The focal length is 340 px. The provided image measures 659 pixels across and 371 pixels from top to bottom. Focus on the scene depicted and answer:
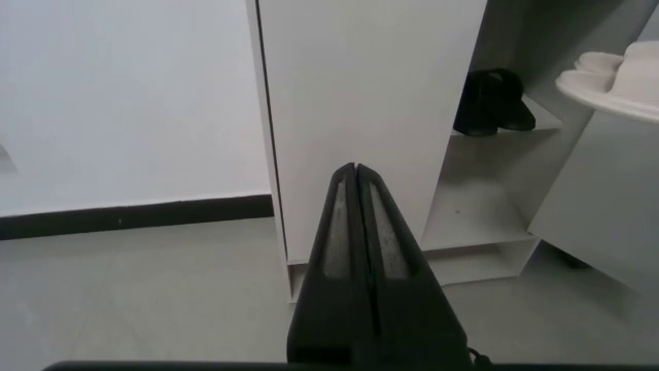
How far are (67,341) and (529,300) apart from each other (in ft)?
3.21

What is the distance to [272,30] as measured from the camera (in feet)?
1.15

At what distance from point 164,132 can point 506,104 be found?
0.69 meters

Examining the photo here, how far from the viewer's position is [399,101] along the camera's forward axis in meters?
0.43

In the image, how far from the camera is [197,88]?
0.68 metres

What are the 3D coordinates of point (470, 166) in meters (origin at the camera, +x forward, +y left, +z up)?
(0.839, -0.352, 0.058)

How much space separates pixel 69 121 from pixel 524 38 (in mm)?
945

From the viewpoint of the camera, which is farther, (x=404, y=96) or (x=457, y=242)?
(x=457, y=242)

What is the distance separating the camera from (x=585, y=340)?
26.98 inches

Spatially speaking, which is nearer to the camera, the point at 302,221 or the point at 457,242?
the point at 302,221

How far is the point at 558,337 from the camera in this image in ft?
2.25

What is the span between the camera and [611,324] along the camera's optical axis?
713 mm

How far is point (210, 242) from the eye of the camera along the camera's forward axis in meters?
0.84

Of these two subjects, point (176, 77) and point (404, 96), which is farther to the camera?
point (176, 77)

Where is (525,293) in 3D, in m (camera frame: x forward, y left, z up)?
(0.758, -0.445, -0.234)

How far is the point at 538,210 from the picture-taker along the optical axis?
2.198 feet

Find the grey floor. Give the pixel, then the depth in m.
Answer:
(134, 289), 0.757 m

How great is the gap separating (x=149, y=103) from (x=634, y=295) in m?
1.14
